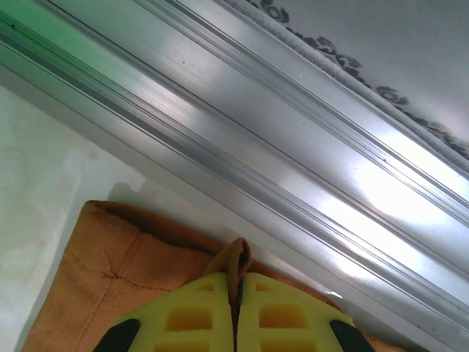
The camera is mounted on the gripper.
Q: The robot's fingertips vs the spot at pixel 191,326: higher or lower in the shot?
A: Higher.
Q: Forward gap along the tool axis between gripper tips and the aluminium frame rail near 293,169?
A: Around 1.8 centimetres.
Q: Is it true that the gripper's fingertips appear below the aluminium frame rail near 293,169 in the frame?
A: Yes.
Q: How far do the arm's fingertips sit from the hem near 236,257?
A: Around 1.4 centimetres.
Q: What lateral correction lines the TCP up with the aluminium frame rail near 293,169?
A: Right 1.9 centimetres.
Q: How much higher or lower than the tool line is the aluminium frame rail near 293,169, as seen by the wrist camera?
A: Up 3.4 centimetres.
